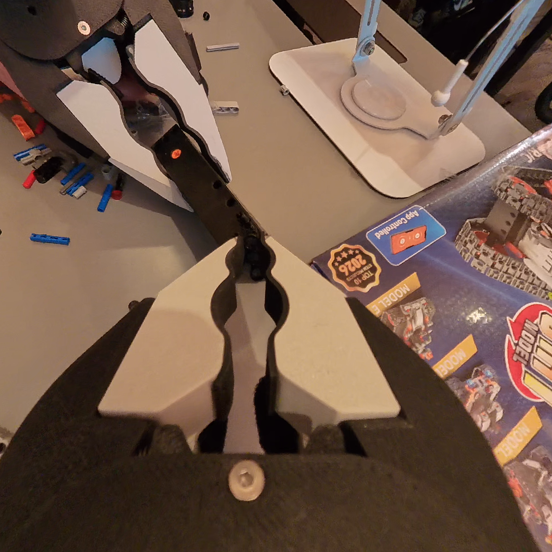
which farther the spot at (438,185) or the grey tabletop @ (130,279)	The spot at (438,185).
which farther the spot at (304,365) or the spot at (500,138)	The spot at (500,138).
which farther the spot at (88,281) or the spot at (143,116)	The spot at (143,116).
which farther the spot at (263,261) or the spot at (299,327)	The spot at (263,261).
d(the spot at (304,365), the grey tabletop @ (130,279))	17 cm.
